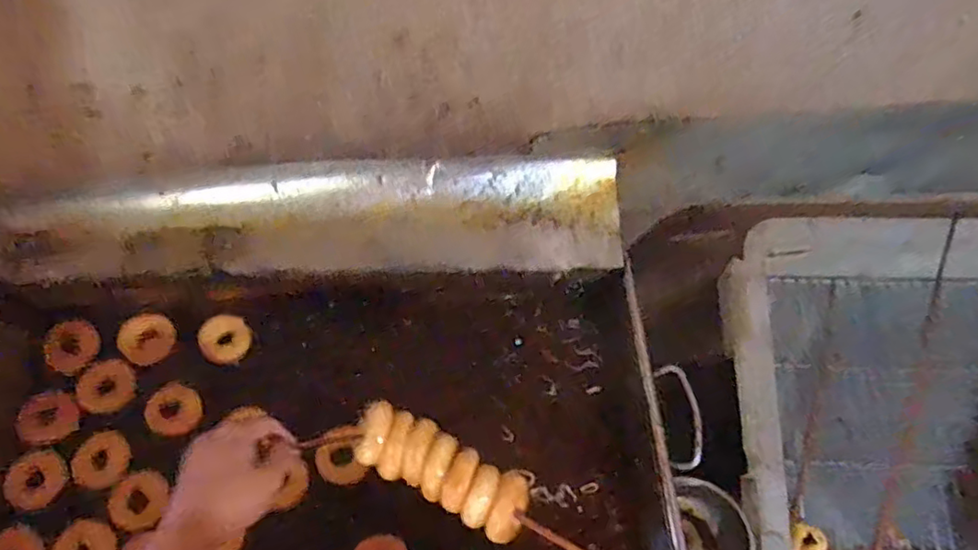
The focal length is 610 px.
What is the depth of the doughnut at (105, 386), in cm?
81.4
